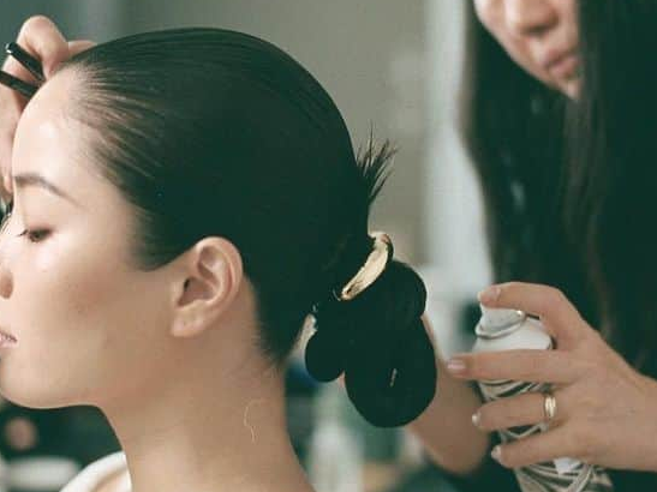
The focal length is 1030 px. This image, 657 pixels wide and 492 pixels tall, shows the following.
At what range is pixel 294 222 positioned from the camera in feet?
2.42

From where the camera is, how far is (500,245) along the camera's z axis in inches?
40.7

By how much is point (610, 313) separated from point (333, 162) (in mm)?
326

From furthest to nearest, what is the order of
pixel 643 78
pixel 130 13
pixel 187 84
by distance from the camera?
pixel 130 13, pixel 643 78, pixel 187 84

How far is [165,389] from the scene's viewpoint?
30.3 inches

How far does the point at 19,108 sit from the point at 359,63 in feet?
4.58

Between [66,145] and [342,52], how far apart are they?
1.45 m

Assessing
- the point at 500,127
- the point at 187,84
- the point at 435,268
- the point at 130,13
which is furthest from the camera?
the point at 435,268

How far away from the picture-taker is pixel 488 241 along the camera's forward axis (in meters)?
1.05

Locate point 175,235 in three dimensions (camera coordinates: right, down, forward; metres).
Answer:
(-0.11, -0.01, 0.71)

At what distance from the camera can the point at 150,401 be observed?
0.78 meters

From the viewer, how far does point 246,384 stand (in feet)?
2.57

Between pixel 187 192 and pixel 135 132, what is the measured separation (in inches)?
2.2

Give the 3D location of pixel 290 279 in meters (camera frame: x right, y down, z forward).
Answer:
(-0.03, 0.02, 0.76)

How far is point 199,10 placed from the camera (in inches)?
57.8

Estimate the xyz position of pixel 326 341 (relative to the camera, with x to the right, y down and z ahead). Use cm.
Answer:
(0, 7, 75)

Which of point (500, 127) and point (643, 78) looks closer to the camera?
point (643, 78)

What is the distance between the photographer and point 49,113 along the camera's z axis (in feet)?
2.44

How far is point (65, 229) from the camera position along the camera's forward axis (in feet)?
2.37

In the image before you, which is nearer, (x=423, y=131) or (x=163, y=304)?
(x=163, y=304)

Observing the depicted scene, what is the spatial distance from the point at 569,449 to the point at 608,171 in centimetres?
25

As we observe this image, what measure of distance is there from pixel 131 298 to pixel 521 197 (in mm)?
470

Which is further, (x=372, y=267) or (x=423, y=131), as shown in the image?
(x=423, y=131)
